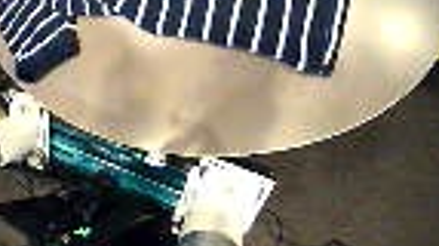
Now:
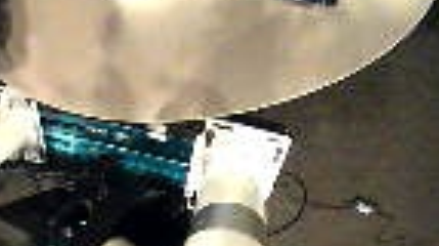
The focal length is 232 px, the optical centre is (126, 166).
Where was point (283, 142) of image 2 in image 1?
[268, 184]
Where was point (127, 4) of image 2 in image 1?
[151, 46]
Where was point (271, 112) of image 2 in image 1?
[261, 158]
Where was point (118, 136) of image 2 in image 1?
[119, 157]
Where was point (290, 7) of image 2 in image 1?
[291, 74]
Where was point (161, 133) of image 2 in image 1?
[159, 161]
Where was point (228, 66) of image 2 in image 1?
[230, 115]
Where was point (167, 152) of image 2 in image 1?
[162, 178]
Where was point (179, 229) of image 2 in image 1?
out of view
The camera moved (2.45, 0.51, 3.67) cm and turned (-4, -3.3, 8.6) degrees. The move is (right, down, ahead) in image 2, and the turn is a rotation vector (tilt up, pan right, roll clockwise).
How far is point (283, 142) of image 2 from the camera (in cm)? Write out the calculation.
In image 1: (268, 184)
Lens distortion: too large to triangulate
Estimated depth ~ 29.6 cm
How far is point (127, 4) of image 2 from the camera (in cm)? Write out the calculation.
In image 1: (151, 46)
Lens distortion: too large to triangulate
Estimated depth ~ 23.5 cm
